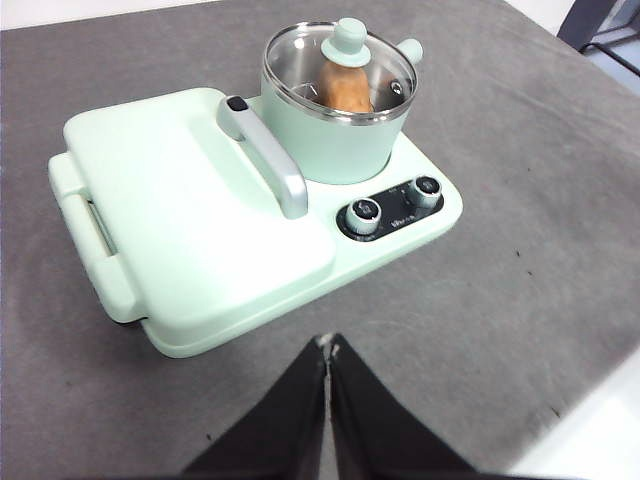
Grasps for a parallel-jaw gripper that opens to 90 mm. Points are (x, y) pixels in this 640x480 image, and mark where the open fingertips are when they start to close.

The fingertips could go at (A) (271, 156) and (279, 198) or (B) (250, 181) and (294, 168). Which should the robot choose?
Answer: B

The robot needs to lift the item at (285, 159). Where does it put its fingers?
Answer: [[240, 183], [297, 159]]

